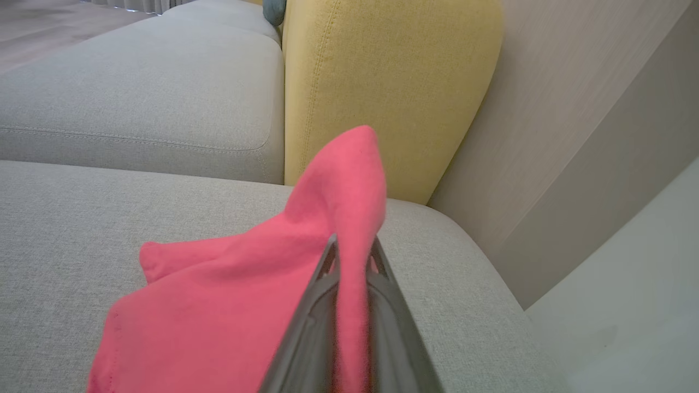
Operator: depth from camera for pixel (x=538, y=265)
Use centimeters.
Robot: About 43.5 cm from the camera.
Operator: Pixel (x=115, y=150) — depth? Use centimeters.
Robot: Roughly 42.8 cm.
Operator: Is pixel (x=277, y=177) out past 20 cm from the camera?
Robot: yes
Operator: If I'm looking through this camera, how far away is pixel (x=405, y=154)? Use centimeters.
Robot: That's 47.3 cm.
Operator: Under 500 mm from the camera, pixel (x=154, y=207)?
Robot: yes
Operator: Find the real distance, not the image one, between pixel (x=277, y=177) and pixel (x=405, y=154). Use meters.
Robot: Just about 0.261 m.
